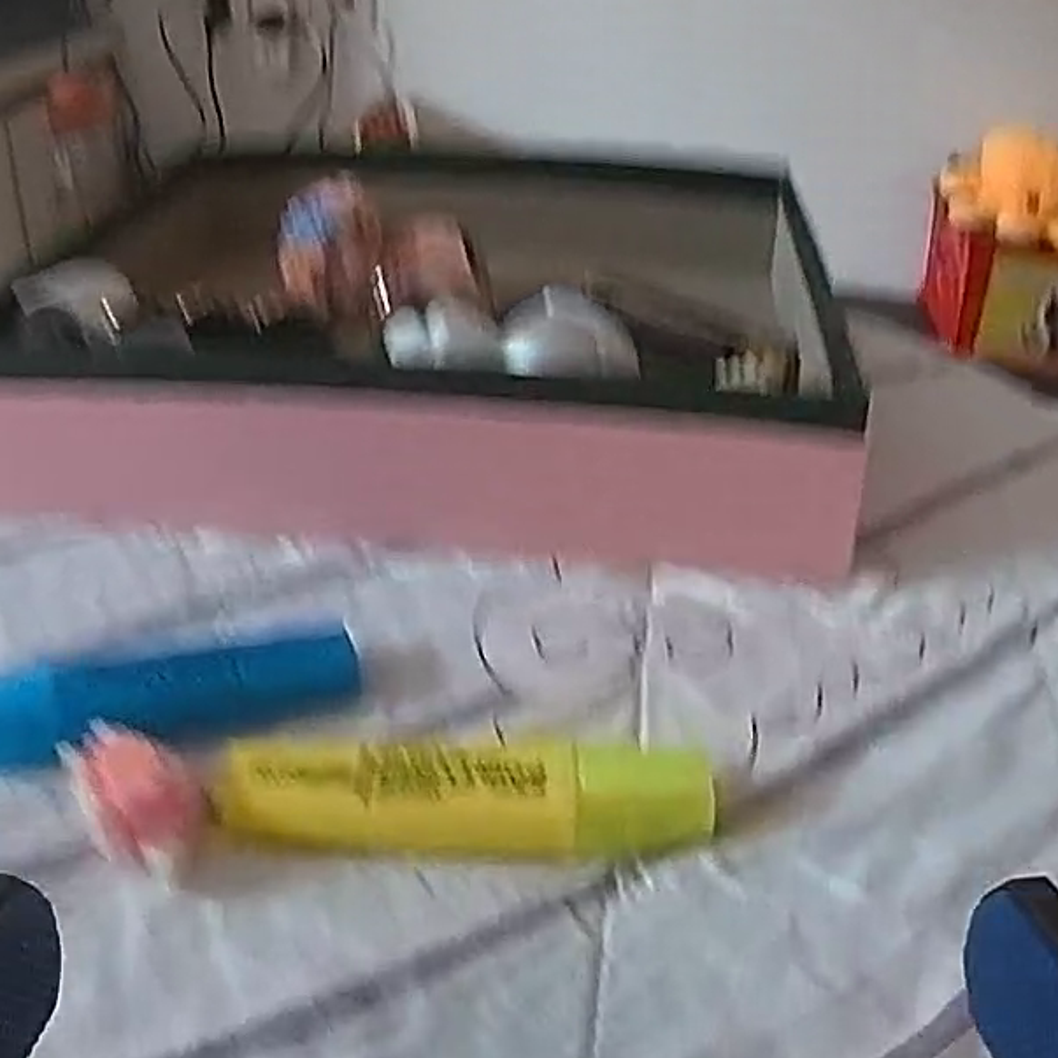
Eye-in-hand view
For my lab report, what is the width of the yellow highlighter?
0.024 m.
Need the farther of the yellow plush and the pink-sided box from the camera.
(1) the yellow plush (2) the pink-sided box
1
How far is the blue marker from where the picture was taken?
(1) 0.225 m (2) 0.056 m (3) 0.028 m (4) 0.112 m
1
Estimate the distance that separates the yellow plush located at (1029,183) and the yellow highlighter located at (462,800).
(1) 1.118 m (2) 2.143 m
1
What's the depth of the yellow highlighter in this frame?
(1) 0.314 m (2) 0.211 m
2
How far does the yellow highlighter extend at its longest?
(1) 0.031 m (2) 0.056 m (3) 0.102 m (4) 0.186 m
3
